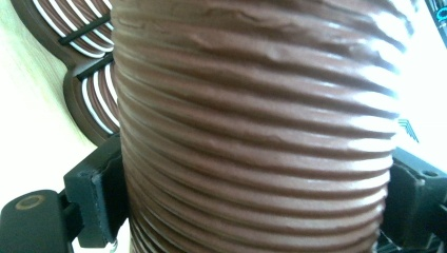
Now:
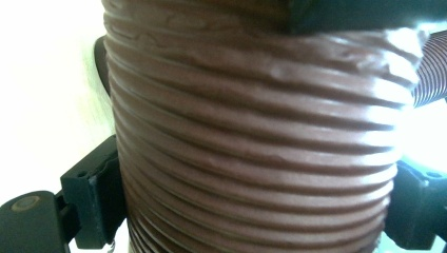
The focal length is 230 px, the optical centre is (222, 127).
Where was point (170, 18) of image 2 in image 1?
moved
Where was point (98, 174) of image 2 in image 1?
on the gripper
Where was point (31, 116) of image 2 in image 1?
out of view
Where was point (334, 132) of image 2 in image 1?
moved
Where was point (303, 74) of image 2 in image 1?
moved
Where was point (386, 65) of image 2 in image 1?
moved
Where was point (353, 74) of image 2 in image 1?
moved
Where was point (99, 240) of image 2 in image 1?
on the gripper
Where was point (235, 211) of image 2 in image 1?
moved
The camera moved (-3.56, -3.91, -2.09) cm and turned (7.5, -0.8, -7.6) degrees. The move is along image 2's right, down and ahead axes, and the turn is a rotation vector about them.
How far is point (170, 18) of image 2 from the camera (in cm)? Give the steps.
Same point in image 1: it moved, so can't triangulate
Estimated depth ≈ 4.4 cm
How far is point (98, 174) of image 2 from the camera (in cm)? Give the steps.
Same point in image 1: it moves with the camera, so can't triangulate
Estimated depth ≈ 6.3 cm
